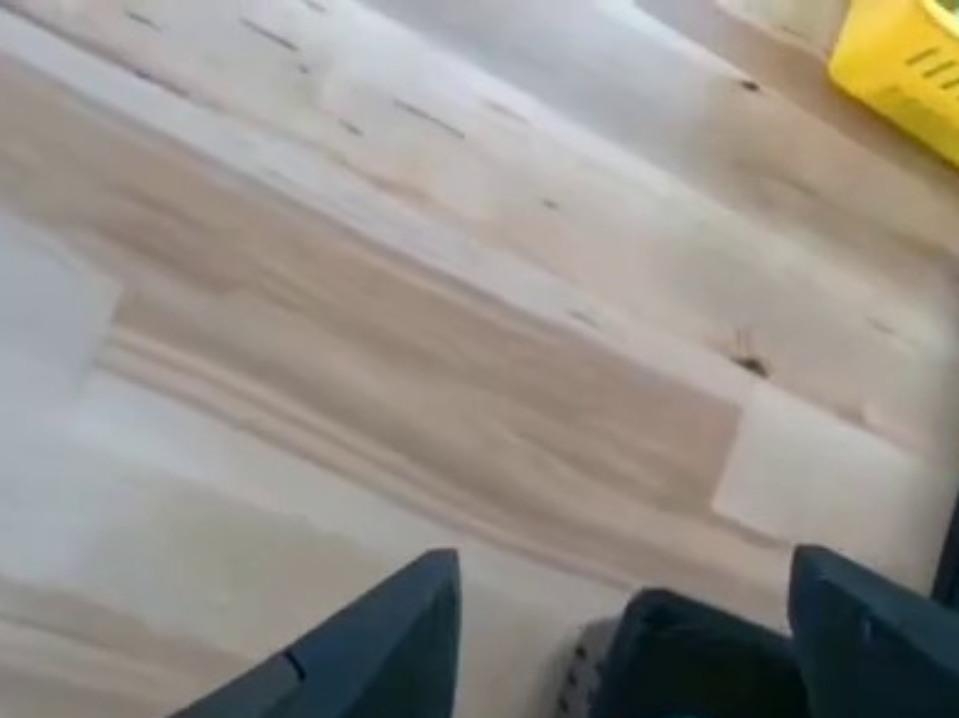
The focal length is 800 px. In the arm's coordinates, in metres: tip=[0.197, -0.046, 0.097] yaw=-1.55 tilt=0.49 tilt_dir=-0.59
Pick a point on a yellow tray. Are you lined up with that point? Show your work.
Yellow tray: pixel (928, 60)
Where the gripper would land: (474, 527)
Error right in the image ≈ 0.126 m
Error up in the image ≈ 0.134 m
Image right, in the arm's axes = (cos(yaw), sin(yaw)) = (cos(-1.55), sin(-1.55)) = (0.021, -1.000)
Image up, in the arm's axes = (-sin(yaw), cos(yaw)) = (1.000, 0.021)
Move = error right * image right + error up * image up = 0.126 * (0.021, -1.000) + 0.134 * (1.000, 0.021) = (0.137, -0.123) m
New position = tip + move = (0.197, -0.046) + (0.137, -0.123) = (0.334, -0.169) m
Distance to move = sqrt(0.137^2 + (-0.123)^2) = 0.184 m
Lined up (within 0.02 m)? 0.184 >= 0.02, so no
